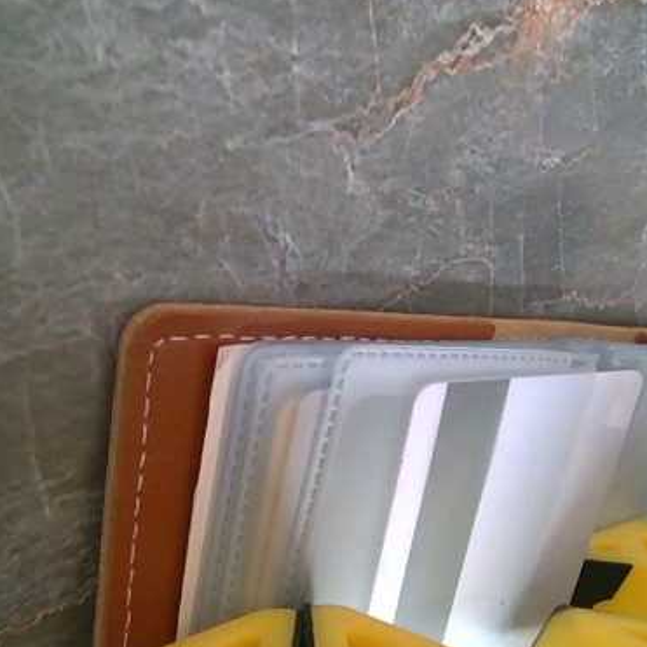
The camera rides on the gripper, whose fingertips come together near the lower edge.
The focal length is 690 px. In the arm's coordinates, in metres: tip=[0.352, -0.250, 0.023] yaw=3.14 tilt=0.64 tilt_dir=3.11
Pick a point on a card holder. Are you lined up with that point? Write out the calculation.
Card holder: pixel (147, 487)
Where the gripper would land if it went straight down: (255, 591)
Error right in the picture ≈ -0.015 m
Error up in the picture ≈ 0.027 m
Picture right, in the arm's axes = (cos(yaw), sin(yaw)) = (cos(3.14), sin(3.14)) = (-1.000, 0.002)
Picture up, in the arm's axes = (-sin(yaw), cos(yaw)) = (-0.002, -1.000)
Move = error right × picture right + error up × picture up = -0.015 × (-1.000, 0.002) + 0.027 × (-0.002, -1.000) = (0.015, -0.027) m
New position = tip + move = (0.352, -0.250) + (0.015, -0.027) = (0.367, -0.277) m
Distance to move = √(0.015² + (-0.027)²) = 0.031 m
Lined up (within 0.02 m)? 0.031 ≥ 0.02, so no
